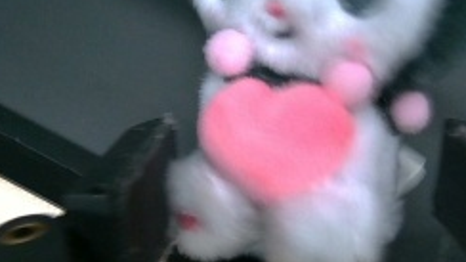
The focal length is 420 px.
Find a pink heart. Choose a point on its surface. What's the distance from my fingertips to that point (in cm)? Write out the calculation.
Where the fingertips would meet: pixel (305, 155), depth: about 11.2 cm
Pink heart: pixel (277, 132), depth: about 6.9 cm
Ahead = object depth - fingertip depth = 6.9 - 11.2 = -4.3 cm
Right of the fingertips: about -0.8 cm
Down from the fingertips: about -0.6 cm
Distance = sqrt(ahead^2 + right^2 + down^2) = sqrt((-4.3)^2 + (-0.8)^2 + (-0.6)^2) = 4.4 cm
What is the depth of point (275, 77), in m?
0.077
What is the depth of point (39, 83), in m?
0.132
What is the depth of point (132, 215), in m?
0.065
